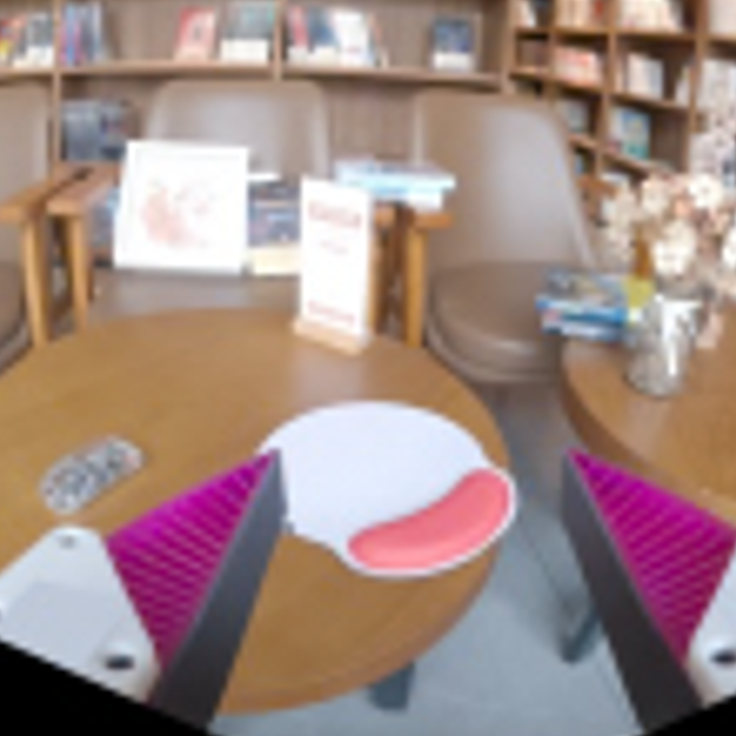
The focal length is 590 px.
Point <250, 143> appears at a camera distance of 128.2 cm.
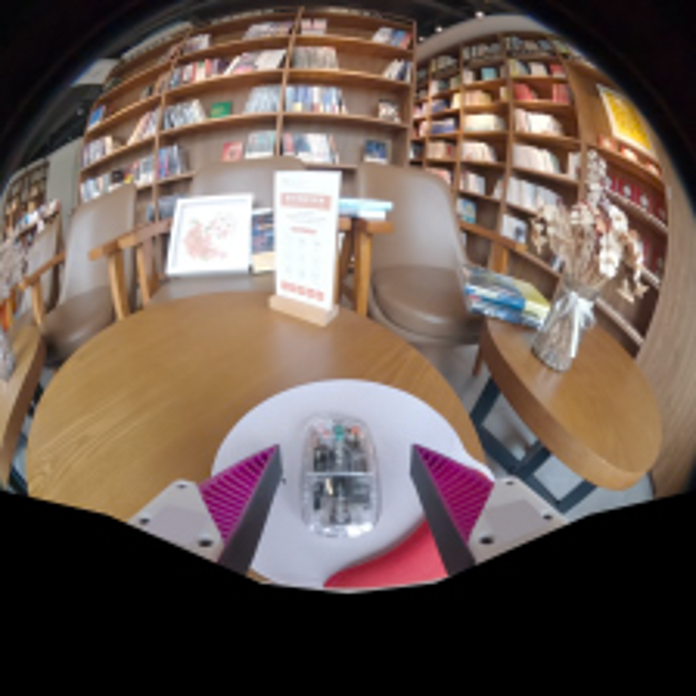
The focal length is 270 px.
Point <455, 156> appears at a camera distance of 251.9 cm.
